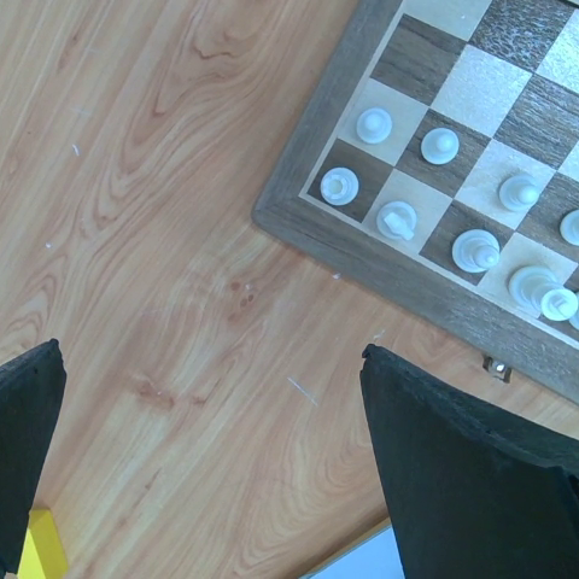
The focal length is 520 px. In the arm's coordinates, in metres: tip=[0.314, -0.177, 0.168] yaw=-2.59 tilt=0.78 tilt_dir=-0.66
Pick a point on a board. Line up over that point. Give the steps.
Board: pixel (574, 101)
Spot straight below the gripper: (303, 282)
Error right in the picture ≈ 0.116 m
Error up in the picture ≈ 0.088 m
Picture right, in the arm's axes = (cos(yaw), sin(yaw)) = (cos(-2.59), sin(-2.59)) = (-0.852, -0.524)
Picture up, in the arm's axes = (-sin(yaw), cos(yaw)) = (0.524, -0.852)
Move = error right × picture right + error up × picture up = 0.116 × (-0.852, -0.524) + 0.088 × (0.524, -0.852) = (-0.053, -0.136) m
Goal = tip + move = (0.314, -0.177) + (-0.053, -0.136) = (0.261, -0.313) m
Distance to move = √((-0.053)² + (-0.136)²) = 0.146 m
Already lined up (within 0.02 m)? 0.146 ≥ 0.02, so no
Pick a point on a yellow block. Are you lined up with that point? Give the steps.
Yellow block: pixel (46, 555)
Spot straight below the gripper: (303, 282)
Error right in the picture ≈ -0.172 m
Error up in the picture ≈ -0.207 m
Picture right, in the arm's axes = (cos(yaw), sin(yaw)) = (cos(-2.59), sin(-2.59)) = (-0.852, -0.524)
Picture up, in the arm's axes = (-sin(yaw), cos(yaw)) = (0.524, -0.852)
Move = error right × picture right + error up × picture up = -0.172 × (-0.852, -0.524) + (-0.207) × (0.524, -0.852) = (0.038, 0.266) m
Goal = tip + move = (0.314, -0.177) + (0.038, 0.266) = (0.352, 0.089) m
Distance to move = √(0.038² + 0.266²) = 0.269 m
Lined up (within 0.02 m)? 0.269 ≥ 0.02, so no
